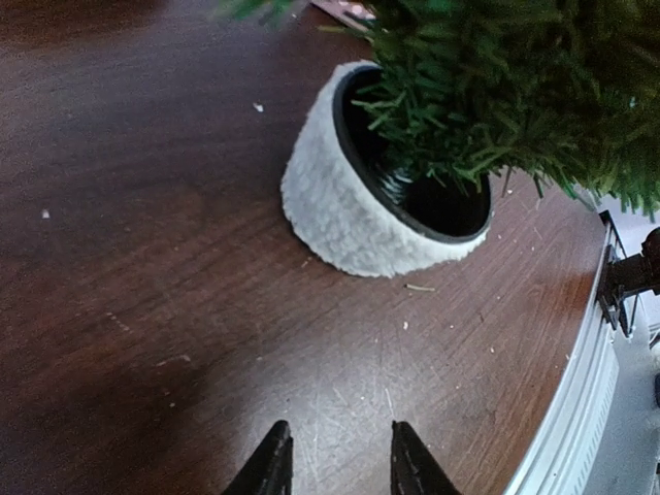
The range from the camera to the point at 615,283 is 42.3 centimetres.
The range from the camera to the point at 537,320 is 28.0 centimetres.
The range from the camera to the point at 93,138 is 13.5 centimetres.
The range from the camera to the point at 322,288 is 17.6 centimetres.
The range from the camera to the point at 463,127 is 10.3 centimetres.
